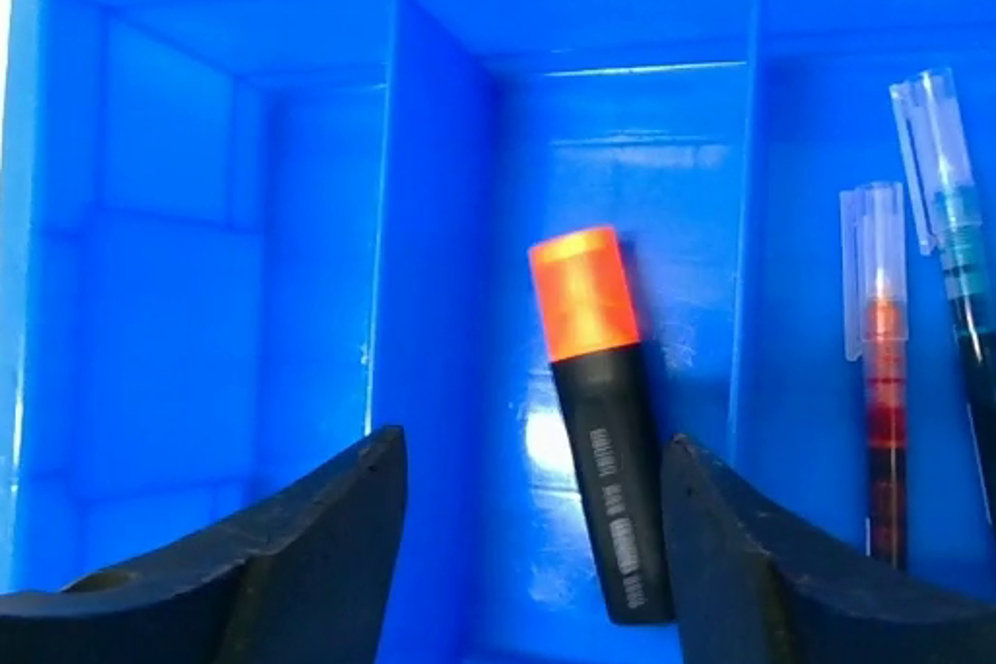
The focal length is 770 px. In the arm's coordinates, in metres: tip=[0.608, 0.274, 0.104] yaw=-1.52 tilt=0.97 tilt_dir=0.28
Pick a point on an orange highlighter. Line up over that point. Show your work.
Orange highlighter: pixel (579, 272)
Going straight down, the gripper lands at: (604, 435)
Offset right in the image ~ -0.006 m
Offset up in the image ~ 0.043 m
Image right, in the arm's axes = (cos(yaw), sin(yaw)) = (cos(-1.52), sin(-1.52)) = (0.051, -0.999)
Image up, in the arm's axes = (-sin(yaw), cos(yaw)) = (0.999, 0.051)
Move = offset right * image right + offset up * image up = -0.006 * (0.051, -0.999) + 0.043 * (0.999, 0.051) = (0.043, 0.008) m
Goal = tip + move = (0.608, 0.274) + (0.043, 0.008) = (0.651, 0.282) m
Length of the move = sqrt(0.043**2 + 0.008**2) = 0.044 m
Lined up before moving (within 0.02 m)? 0.044 >= 0.02, so no
